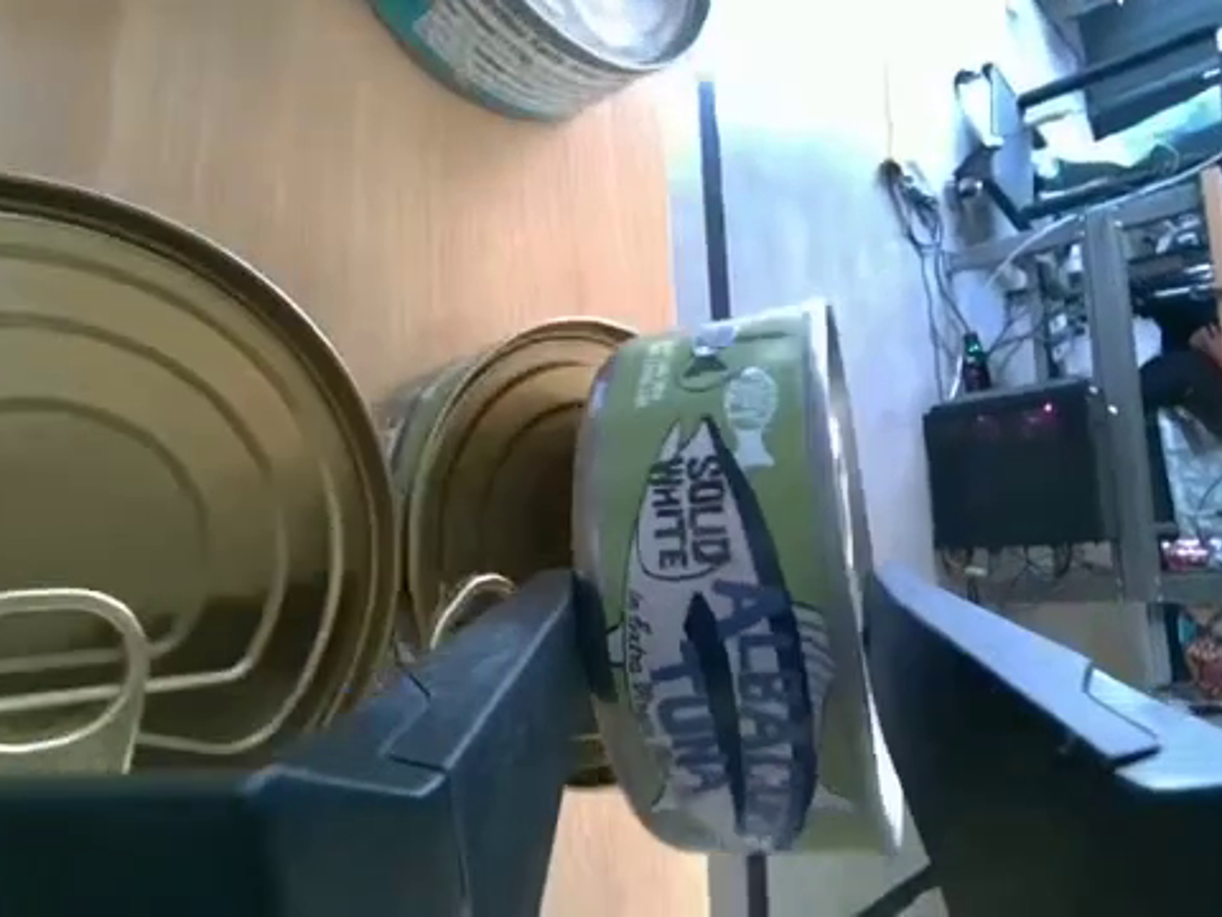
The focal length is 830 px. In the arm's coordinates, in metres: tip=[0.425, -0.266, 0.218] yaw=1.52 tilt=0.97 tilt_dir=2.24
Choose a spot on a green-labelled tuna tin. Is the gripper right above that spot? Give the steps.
Green-labelled tuna tin: at (721, 510)
Going straight down, the gripper lands at: (738, 604)
Gap right in the image ≈ -0.012 m
Gap up in the image ≈ 0.010 m
Image right, in the arm's axes = (cos(yaw), sin(yaw)) = (cos(1.52), sin(1.52)) = (0.051, 0.999)
Image up, in the arm's axes = (-sin(yaw), cos(yaw)) = (-0.999, 0.051)
Move = gap right × image right + gap up × image up = -0.012 × (0.051, 0.999) + 0.010 × (-0.999, 0.051) = (-0.011, -0.011) m
New position = tip + move = (0.425, -0.266) + (-0.011, -0.011) = (0.414, -0.277) m
Distance to move = √((-0.011)² + (-0.011)²) = 0.016 m
Lined up (within 0.02 m)? 0.016 < 0.02, so yes
